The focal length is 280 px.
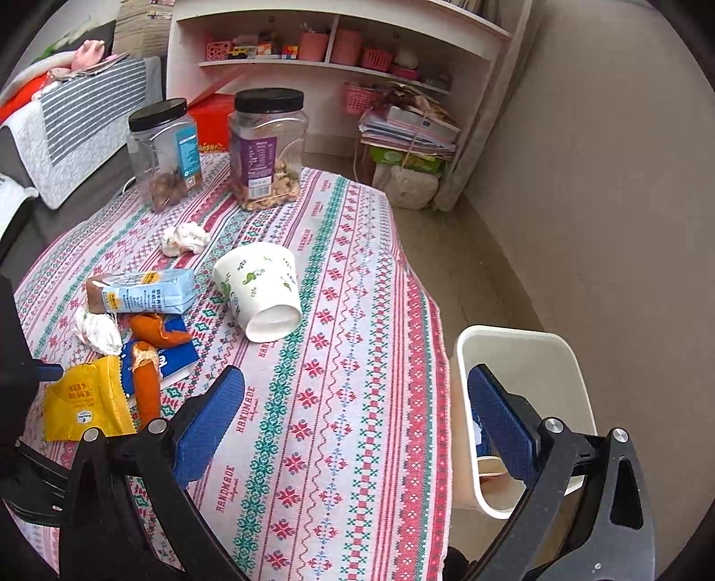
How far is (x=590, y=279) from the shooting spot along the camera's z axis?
1.511ft

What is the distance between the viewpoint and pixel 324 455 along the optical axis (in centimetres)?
18.9

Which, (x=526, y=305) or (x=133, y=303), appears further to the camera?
(x=526, y=305)

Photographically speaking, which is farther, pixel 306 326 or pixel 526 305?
pixel 526 305

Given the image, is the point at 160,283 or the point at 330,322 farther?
the point at 330,322

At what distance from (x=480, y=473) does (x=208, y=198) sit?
618 millimetres

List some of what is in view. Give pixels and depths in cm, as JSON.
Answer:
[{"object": "white bin", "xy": [542, 376], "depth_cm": 35.0}, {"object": "tablecloth", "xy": [339, 402], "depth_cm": 22.1}]

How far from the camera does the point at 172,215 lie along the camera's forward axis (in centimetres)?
32.5

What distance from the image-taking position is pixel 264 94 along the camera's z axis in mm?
268

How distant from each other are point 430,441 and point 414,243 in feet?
2.29

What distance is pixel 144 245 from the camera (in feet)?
0.93

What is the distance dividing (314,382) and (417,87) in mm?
1094

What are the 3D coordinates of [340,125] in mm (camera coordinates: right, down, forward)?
(-79, -747, 1073)

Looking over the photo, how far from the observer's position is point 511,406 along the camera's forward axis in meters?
0.07

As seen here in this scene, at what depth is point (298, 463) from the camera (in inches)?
7.06

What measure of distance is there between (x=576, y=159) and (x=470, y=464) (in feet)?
2.36

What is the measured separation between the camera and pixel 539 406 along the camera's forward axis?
1.124 feet

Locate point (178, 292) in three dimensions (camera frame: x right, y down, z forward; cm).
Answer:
(-15.9, 0.0, 20.8)
